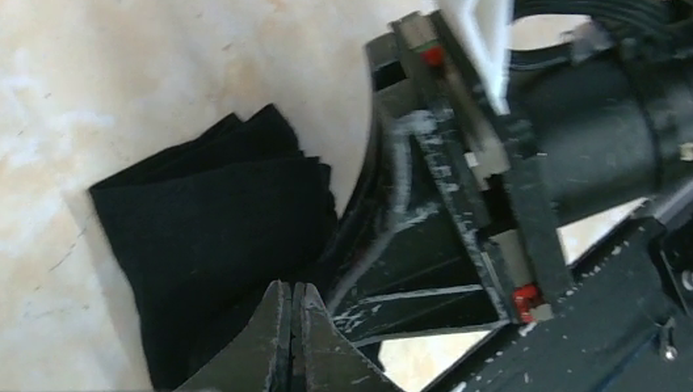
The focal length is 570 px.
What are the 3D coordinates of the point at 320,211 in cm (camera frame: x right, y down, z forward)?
(-1.2, 0.7, 24.8)

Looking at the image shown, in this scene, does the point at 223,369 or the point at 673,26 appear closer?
the point at 223,369

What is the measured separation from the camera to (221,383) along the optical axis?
79mm

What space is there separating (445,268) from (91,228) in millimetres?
138

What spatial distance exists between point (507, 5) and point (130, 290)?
0.169 metres

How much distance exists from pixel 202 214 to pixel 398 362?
12.7 centimetres

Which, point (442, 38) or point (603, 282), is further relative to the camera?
point (603, 282)

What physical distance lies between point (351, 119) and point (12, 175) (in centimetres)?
15.7

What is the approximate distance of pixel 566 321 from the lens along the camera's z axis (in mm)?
347

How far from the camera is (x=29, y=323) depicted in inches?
7.83

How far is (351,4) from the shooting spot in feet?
0.983

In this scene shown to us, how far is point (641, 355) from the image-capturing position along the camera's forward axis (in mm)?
372

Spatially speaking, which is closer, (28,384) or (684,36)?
(684,36)

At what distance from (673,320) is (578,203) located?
0.874 ft

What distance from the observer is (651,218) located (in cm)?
40.6

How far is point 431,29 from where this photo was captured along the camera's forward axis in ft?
0.605

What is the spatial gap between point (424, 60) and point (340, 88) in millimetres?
120

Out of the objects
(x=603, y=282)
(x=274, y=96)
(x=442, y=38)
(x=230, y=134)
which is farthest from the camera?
(x=603, y=282)

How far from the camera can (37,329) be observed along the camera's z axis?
0.656ft

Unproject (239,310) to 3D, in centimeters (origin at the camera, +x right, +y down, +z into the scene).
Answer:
(-4.4, 4.6, 22.6)

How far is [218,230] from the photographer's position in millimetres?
226

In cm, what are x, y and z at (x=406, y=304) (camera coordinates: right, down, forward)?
(2.3, 4.2, 22.1)

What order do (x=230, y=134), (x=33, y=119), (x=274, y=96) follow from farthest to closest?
(x=274, y=96)
(x=230, y=134)
(x=33, y=119)
